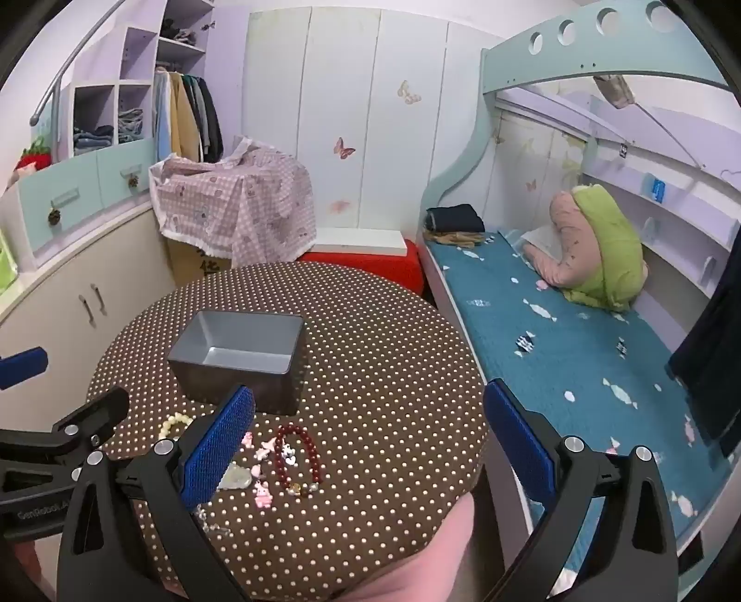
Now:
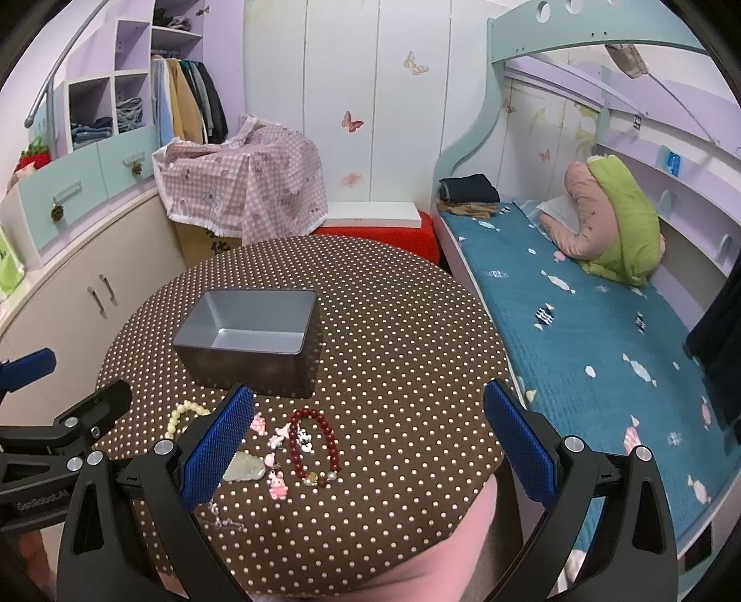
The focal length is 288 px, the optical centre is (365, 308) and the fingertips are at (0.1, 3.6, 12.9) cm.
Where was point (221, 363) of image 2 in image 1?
[211, 379]
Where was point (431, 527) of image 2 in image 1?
[407, 536]
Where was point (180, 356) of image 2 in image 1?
[173, 370]
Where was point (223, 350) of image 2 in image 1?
[213, 367]
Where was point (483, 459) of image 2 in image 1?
[456, 475]
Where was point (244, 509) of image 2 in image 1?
[231, 515]
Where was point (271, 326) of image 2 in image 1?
[259, 347]
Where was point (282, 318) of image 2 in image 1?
[270, 340]
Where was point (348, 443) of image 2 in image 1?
[330, 457]
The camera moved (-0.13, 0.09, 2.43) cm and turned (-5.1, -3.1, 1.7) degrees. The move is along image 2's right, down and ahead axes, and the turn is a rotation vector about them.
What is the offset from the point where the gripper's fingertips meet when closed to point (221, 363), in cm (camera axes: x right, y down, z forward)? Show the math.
Match in image 1: (211, 379)
Lens distortion: too large to triangulate
Depth by eye ≈ 25.3 cm
Right of the camera ≈ -14.1 cm
Down from the camera ≈ 5.4 cm
From the fingertips = (right, down, depth) - fingertips = (-14.1, 5.4, 25.3) - (0.1, 3.6, 12.9) = (-14.2, 1.8, 12.4) cm
Between the fingers? no
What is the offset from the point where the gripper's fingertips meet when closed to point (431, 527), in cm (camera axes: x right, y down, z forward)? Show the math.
Match in image 1: (407, 536)
Lens distortion: too large to triangulate
Depth by eye ≈ 17.8 cm
Right of the camera ≈ 5.4 cm
Down from the camera ≈ 17.7 cm
From the fingertips = (right, down, depth) - fingertips = (5.4, 17.7, 17.8) - (0.1, 3.6, 12.9) = (5.3, 14.1, 4.9) cm
Between the fingers? no
